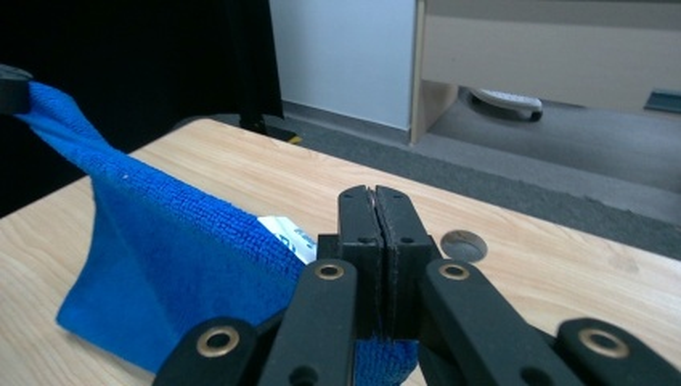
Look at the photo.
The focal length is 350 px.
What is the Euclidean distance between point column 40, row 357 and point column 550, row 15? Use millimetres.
Around 1454 mm.
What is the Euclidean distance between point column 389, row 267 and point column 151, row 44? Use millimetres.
Around 1676 mm.
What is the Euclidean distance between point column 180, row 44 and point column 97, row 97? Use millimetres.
Around 425 mm.
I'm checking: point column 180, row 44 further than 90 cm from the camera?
Yep.
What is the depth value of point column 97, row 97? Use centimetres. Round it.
Roughly 131 cm.
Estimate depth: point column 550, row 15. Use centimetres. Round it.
It's roughly 113 cm from the lens.
